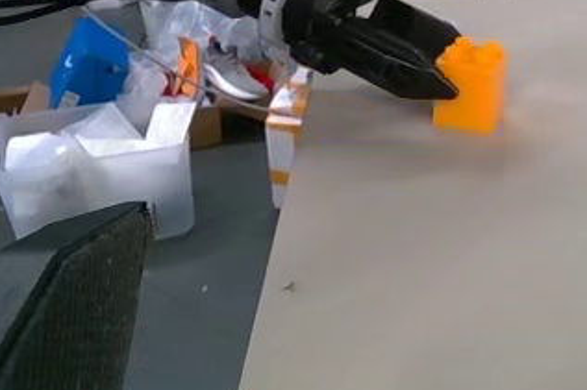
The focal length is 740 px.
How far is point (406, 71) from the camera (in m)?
0.37
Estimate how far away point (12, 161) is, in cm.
115.8
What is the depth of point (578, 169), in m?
0.35
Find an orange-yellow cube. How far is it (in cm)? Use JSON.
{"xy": [473, 65], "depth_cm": 36.9}
